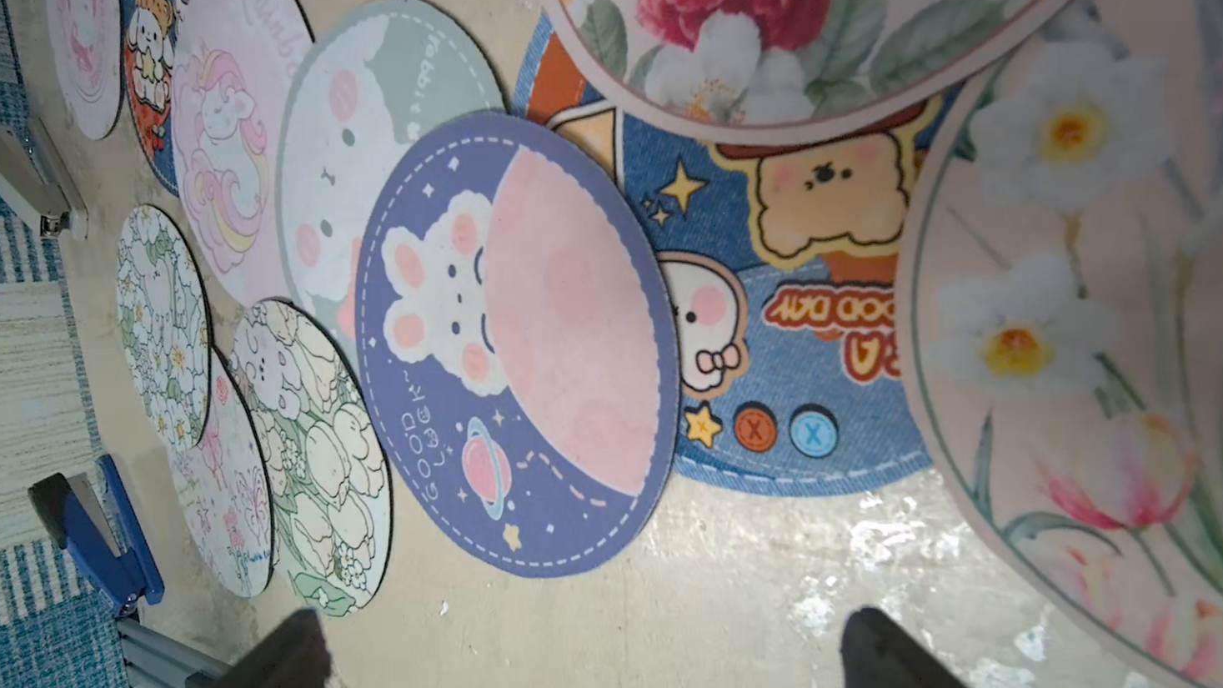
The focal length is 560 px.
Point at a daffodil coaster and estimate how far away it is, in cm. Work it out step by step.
Pixel: (164, 328)
Edge pixels: (159, 210), (167, 446)
Span in pixels = √((167 − 159)² + (446 − 210)²) = 236 px
True span ≈ 17.7 cm
Depth = focal length × true span ÷ span in pixels = 560 × 17.7 ÷ 236 = 42.0 cm
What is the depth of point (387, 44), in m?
0.251
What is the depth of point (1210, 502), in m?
0.120
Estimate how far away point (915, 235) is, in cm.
14.4
